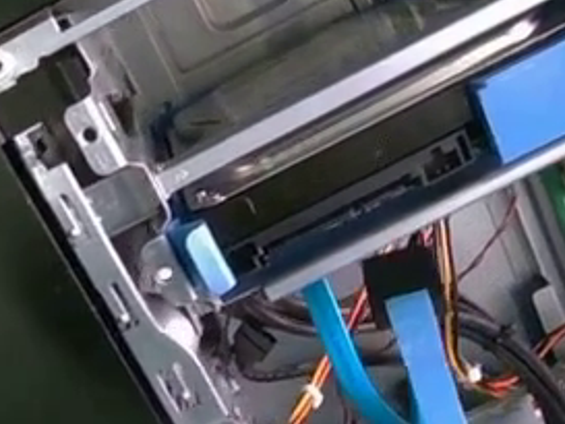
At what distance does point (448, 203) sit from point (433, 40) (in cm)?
3.8

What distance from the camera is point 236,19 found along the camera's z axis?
0.328m

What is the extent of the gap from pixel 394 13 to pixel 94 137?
5.22 inches

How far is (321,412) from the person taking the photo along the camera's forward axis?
37.5cm

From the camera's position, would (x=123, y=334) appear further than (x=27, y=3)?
Yes

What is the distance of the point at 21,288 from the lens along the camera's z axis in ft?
0.543

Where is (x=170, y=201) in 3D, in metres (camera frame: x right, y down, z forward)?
(-0.026, -0.002, 0.190)

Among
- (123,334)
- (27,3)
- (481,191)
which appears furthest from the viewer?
(481,191)

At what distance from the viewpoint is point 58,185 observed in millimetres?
166

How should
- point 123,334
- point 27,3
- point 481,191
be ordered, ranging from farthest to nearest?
point 481,191 > point 123,334 > point 27,3

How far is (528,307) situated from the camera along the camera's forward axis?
1.239 ft

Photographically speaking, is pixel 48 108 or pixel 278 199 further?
pixel 278 199

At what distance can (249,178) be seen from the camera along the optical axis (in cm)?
19.0

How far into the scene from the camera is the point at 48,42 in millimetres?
160

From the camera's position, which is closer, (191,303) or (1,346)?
(1,346)

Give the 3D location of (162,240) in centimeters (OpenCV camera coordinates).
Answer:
(-2.7, 0.7, 18.3)

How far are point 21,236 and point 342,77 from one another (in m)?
0.079

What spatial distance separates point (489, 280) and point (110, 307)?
234mm

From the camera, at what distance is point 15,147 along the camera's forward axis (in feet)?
0.540

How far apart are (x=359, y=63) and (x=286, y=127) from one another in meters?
0.025

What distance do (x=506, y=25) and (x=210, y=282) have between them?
8.7cm

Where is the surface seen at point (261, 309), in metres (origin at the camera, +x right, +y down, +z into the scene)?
(-0.008, 0.034, 0.287)

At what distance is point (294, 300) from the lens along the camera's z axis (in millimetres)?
285
